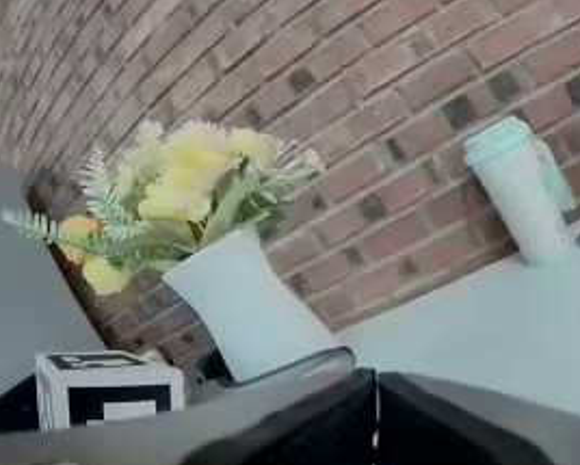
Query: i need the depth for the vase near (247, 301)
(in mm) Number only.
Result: 240
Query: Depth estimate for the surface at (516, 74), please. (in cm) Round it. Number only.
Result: 37
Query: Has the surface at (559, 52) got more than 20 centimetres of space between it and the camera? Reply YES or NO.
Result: YES
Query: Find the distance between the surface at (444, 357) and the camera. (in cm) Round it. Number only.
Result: 34
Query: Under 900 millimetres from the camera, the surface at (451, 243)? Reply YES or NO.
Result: YES
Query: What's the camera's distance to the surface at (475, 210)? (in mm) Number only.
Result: 452
